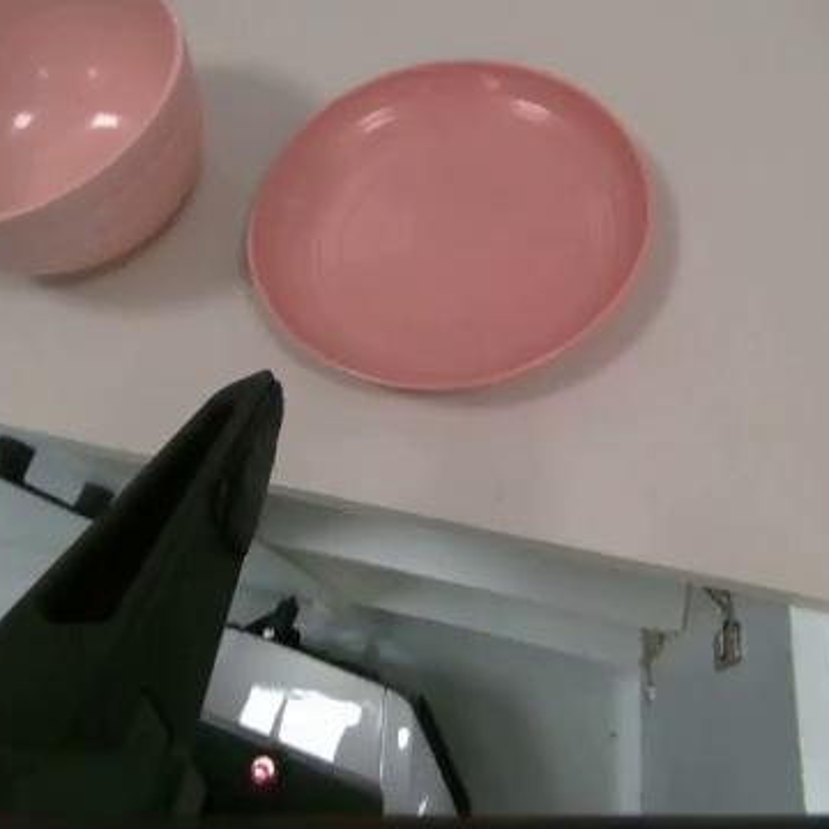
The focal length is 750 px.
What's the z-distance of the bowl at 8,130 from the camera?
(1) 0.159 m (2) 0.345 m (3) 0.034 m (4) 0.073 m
(2) 0.345 m
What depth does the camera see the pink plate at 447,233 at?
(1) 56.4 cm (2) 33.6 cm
(2) 33.6 cm
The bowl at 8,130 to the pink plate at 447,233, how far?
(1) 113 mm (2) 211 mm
(2) 211 mm
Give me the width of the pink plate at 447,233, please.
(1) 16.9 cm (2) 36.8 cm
(1) 16.9 cm
